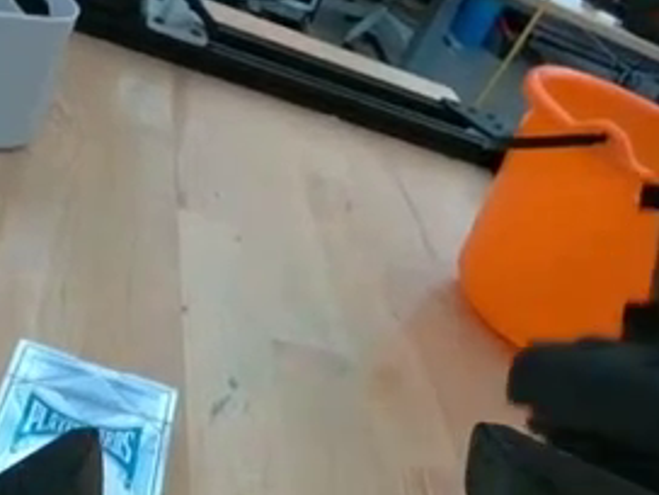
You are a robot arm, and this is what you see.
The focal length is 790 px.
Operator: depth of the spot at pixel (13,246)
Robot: The camera is 14.1 inches from the spot at pixel (13,246).
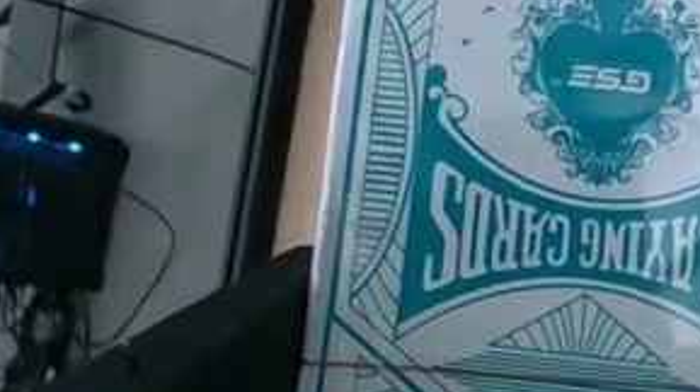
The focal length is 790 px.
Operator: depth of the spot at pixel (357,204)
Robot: The camera is 3.8 inches from the spot at pixel (357,204).
